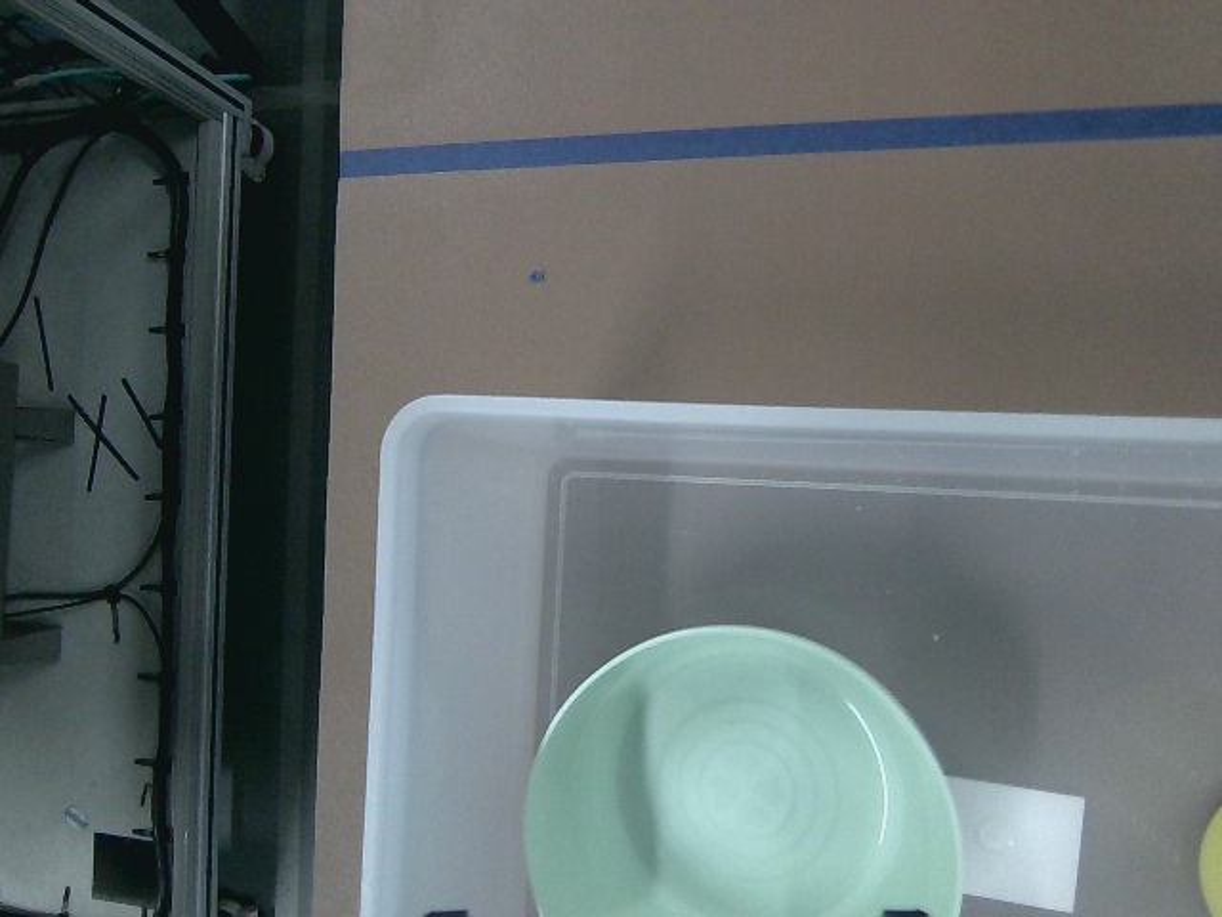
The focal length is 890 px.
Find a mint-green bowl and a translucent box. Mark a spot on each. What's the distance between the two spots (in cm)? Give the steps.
Mint-green bowl: pixel (745, 784), depth ≈ 29.2 cm
Translucent box: pixel (764, 419), depth ≈ 19.5 cm
Offset across the image ≈ 11.6 cm
Depth offset = 29.2 - 19.5 = 9.7 cm
Distance = √(offset across the image² + depth offset²) = √(11.6² + 9.7²) = 15.1 cm
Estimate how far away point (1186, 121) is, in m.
0.270
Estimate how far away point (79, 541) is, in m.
1.194
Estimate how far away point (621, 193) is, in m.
0.308
